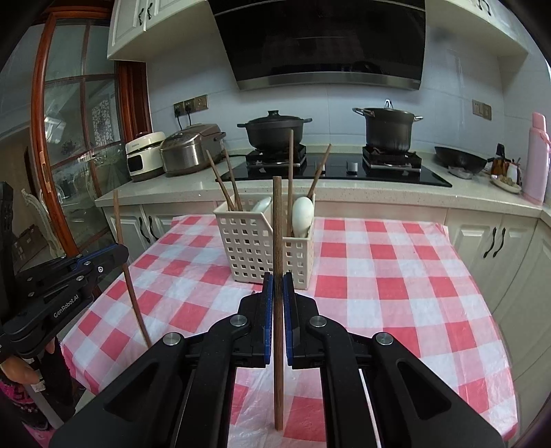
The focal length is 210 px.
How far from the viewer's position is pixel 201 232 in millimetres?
583

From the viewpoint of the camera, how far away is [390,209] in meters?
0.53

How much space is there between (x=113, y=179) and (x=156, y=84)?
74.6cm

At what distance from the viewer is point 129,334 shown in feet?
0.89

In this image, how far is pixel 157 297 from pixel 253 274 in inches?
8.04

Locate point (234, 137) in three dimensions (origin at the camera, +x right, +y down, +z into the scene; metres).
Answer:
(-0.245, -0.516, 1.124)

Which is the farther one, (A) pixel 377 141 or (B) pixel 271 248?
(A) pixel 377 141

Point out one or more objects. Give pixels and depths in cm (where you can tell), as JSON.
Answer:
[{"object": "glass door", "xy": [69, 155]}, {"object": "white perforated basket", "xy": [248, 248], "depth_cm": 34.0}]

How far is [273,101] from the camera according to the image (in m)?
0.98

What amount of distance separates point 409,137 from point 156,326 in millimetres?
927

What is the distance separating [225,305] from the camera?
0.34 m

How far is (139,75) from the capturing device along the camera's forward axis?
0.95 meters

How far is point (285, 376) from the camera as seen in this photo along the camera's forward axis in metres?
0.22

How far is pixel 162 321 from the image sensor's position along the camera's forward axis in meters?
0.31

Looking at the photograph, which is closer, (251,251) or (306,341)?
(306,341)

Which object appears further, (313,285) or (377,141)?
(377,141)

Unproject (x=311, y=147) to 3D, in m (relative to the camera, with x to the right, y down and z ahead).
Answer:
(0.179, -0.413, 1.026)

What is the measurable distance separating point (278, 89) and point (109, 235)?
134.7 cm
